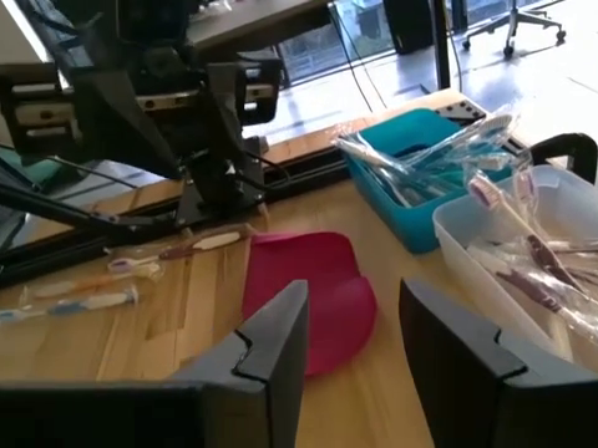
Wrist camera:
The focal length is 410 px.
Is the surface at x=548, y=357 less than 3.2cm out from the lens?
no
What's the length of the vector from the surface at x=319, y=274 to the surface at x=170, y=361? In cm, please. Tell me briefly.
It comes to 16.4cm.
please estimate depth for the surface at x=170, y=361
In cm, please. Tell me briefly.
Close to 39.1cm.
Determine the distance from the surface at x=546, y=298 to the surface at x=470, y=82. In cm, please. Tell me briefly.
Straight line: 282.4cm.
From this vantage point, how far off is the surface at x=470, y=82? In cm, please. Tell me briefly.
Roughly 269.6cm.
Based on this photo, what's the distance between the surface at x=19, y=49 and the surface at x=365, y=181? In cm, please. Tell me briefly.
That's roughly 337.2cm.
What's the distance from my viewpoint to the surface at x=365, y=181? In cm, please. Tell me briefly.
Roughly 45.0cm from the viewpoint.
